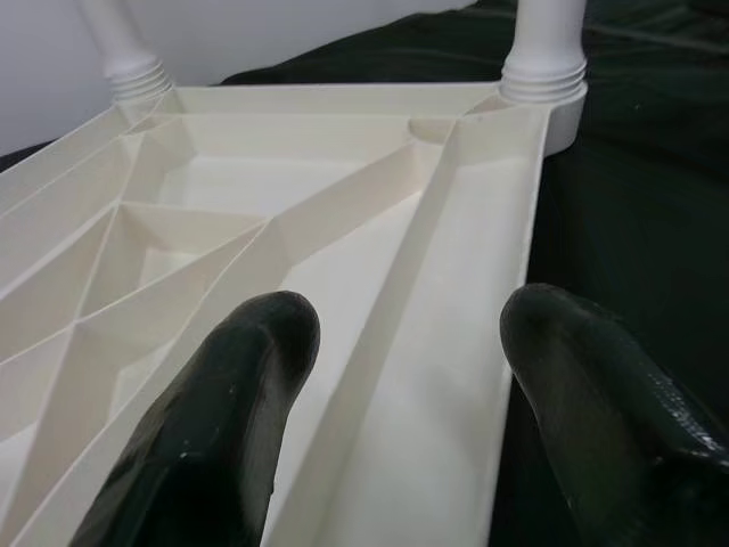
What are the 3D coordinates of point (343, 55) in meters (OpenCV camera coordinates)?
(-0.031, -0.239, 0.511)

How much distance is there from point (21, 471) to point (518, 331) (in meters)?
0.163

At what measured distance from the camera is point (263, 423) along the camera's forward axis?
0.069 m

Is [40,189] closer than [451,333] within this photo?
No

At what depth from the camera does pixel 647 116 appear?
30.9cm

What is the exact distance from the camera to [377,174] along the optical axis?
0.259 m

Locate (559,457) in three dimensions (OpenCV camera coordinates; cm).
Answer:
(3.2, 3.2, 7.8)

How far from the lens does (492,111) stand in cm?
27.2

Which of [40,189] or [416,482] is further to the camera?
[40,189]

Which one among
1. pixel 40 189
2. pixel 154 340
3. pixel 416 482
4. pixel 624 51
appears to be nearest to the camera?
pixel 416 482

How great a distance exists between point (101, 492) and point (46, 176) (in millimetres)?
336

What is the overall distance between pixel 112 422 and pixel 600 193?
10.00 inches

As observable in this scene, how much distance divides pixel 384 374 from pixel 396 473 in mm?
40

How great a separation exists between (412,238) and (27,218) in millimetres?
241

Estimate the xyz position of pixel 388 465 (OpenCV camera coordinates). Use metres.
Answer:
(0.006, 0.064, 0.150)

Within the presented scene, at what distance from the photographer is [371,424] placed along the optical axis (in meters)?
0.164

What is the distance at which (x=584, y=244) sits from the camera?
0.731 feet

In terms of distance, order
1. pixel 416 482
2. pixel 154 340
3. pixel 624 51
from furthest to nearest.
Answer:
pixel 624 51 > pixel 154 340 > pixel 416 482

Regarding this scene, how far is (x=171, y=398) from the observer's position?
6.3cm

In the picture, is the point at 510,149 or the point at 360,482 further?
the point at 510,149

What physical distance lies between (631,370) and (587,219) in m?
0.193

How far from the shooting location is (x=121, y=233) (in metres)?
0.258

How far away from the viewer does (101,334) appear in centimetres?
20.0
